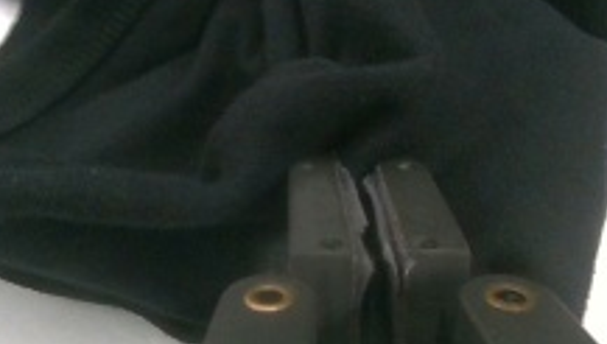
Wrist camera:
Query: Depth order question: does the point at (127, 85) come after the point at (342, 130) going away from the camera?
Result: yes
Query: Depth order question: does the point at (373, 180) come after the point at (253, 244) going away from the camera?
Result: no
Query: What distance separates the point at (342, 138) from the camera? I need it in mm. Just the number.
Result: 127
Query: Guess how far the point at (261, 118) is from the lens. I need it in mm. Just the number.
Result: 126
